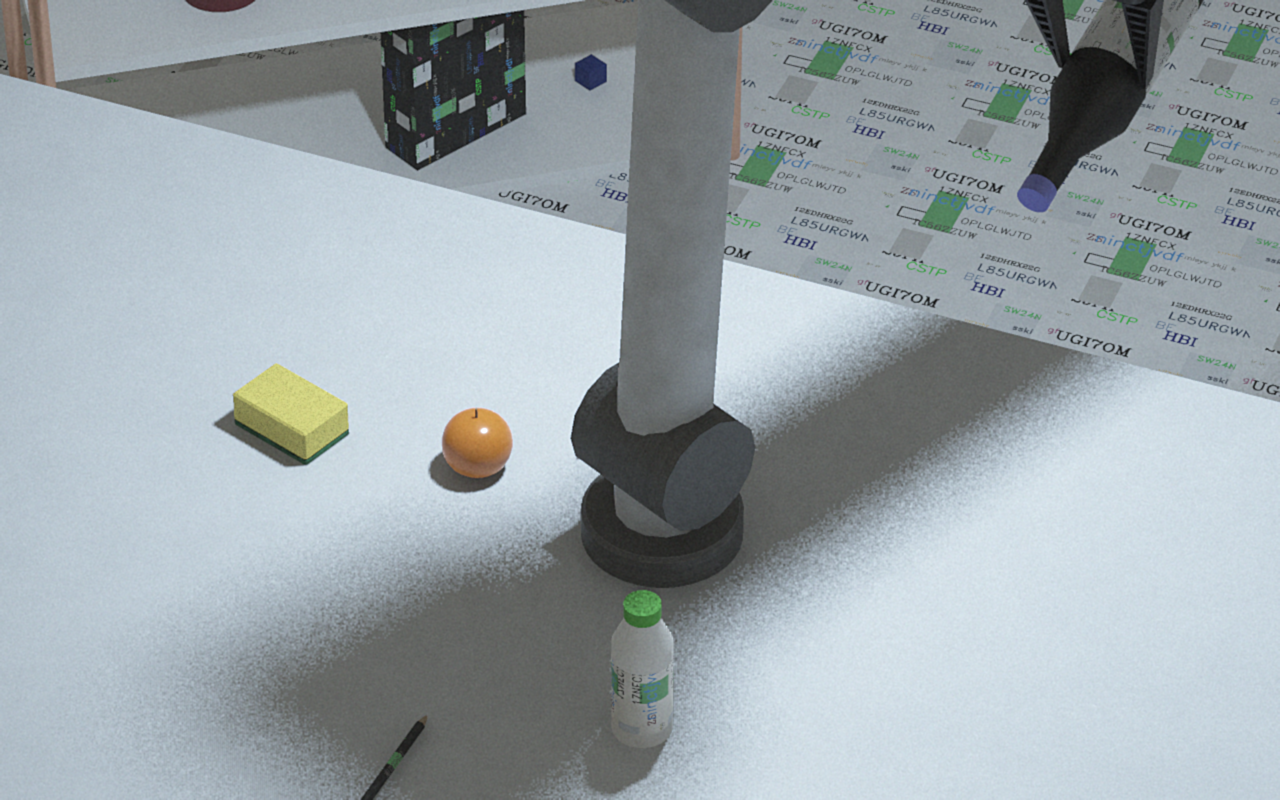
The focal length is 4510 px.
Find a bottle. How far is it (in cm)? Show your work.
Location: (642, 673)
Edges: (611, 669), (672, 669)
Span in pixels = 672 - 611 = 61 px
Physical span ~ 4.9 cm
Distance = focal length * physical span / span in pixels = 4510 * 4.9 / 61 = 362.3 cm
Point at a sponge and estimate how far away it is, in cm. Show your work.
Location: (291, 414)
Edges: (243, 386), (339, 441)
Span in pixels = sqrt((339 - 243)**2 + (441 - 386)**2) = 111 px
Physical span ~ 9.7 cm
Distance = focal length * physical span / span in pixels = 4510 * 9.7 / 111 = 394.1 cm
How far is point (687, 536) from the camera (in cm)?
377.7
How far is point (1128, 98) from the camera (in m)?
3.92
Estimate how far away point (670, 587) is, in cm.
377.7
